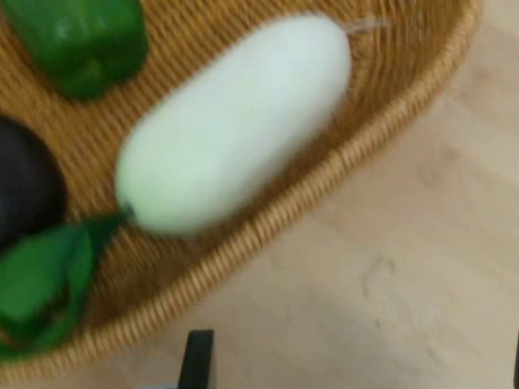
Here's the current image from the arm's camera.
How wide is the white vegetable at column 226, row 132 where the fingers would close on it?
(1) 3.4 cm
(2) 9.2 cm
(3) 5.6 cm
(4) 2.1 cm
(3)
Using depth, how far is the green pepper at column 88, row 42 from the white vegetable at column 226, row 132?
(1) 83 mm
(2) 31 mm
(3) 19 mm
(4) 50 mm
(1)
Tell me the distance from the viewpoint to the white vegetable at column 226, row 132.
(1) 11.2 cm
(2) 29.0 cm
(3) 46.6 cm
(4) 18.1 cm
(2)
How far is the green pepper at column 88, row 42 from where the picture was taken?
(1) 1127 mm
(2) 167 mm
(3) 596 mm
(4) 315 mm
(4)
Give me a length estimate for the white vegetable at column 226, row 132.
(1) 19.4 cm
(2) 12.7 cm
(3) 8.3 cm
(2)
